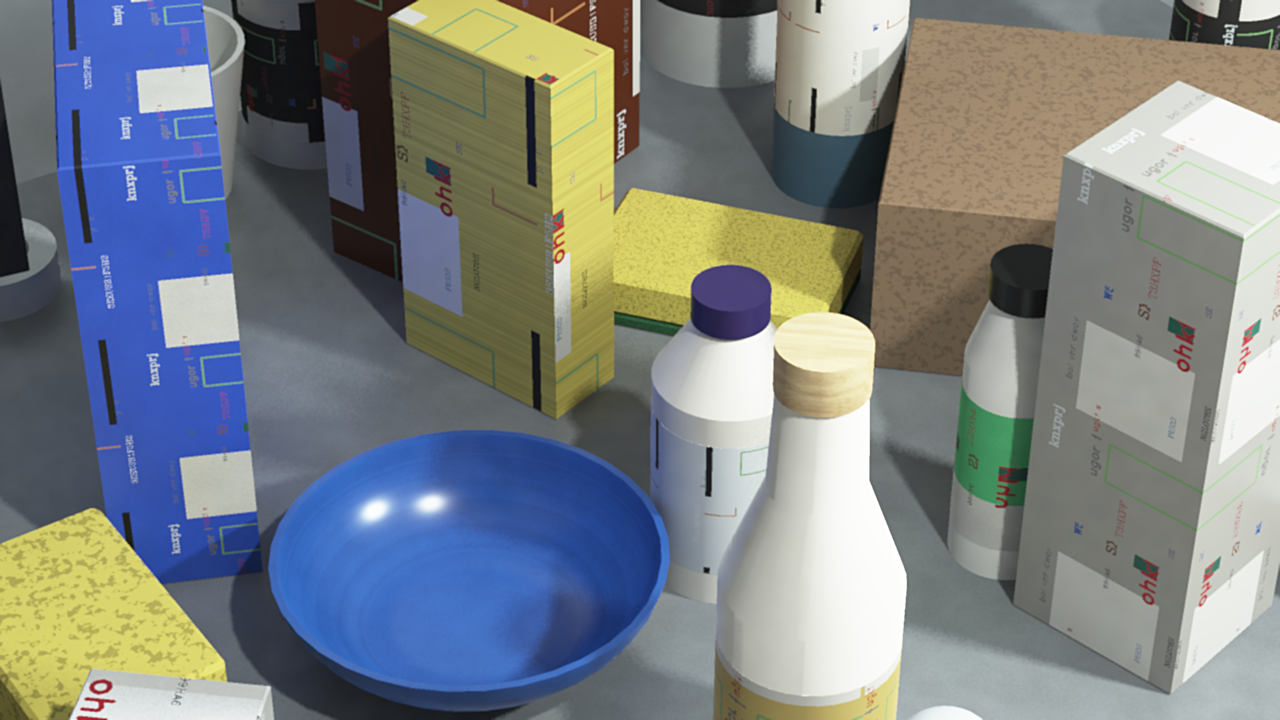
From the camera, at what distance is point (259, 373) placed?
119.9 centimetres

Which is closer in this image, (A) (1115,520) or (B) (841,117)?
(A) (1115,520)

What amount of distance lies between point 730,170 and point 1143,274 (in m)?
0.400

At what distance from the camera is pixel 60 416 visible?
1.174 meters

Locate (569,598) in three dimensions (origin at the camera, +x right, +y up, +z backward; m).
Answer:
(-0.027, -0.092, -1.077)

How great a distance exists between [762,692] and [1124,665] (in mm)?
225

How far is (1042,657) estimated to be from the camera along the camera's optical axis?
3.469ft

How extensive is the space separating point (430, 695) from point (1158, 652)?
27.1cm

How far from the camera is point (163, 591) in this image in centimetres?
102.5

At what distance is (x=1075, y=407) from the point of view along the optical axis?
1.008m

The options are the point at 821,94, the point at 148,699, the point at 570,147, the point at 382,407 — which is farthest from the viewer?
the point at 821,94

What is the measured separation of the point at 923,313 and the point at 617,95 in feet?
0.695

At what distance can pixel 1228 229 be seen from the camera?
92.1 centimetres

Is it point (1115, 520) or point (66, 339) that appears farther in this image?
point (66, 339)

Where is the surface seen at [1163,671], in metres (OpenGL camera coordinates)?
(0.195, -0.116, -1.037)

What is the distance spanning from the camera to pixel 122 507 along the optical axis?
106.2 centimetres

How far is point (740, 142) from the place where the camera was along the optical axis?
4.429 ft

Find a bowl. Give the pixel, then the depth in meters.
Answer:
(469, 568), 1.091 meters
